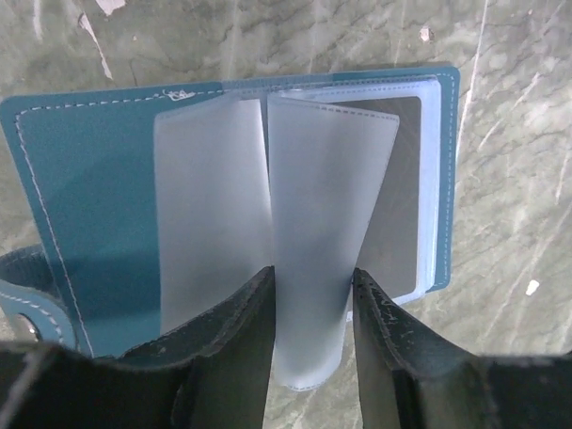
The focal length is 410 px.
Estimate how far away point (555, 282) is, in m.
0.249
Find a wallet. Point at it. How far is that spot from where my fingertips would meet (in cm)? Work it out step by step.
Where the fingertips would meet: at (315, 276), depth ≈ 14.9 cm
Wallet: at (198, 182), depth ≈ 13.0 cm
Ahead = object depth - fingertip depth = 13.0 - 14.9 = -1.9 cm
Right of the fingertips ≈ -3.7 cm
Down from the fingertips ≈ -3.2 cm
Total distance = √(ahead² + right² + down²) = √((-1.9)² + (-3.7)² + (-3.2)²) = 5.2 cm
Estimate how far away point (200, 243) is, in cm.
13.5
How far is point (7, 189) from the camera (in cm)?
12.2
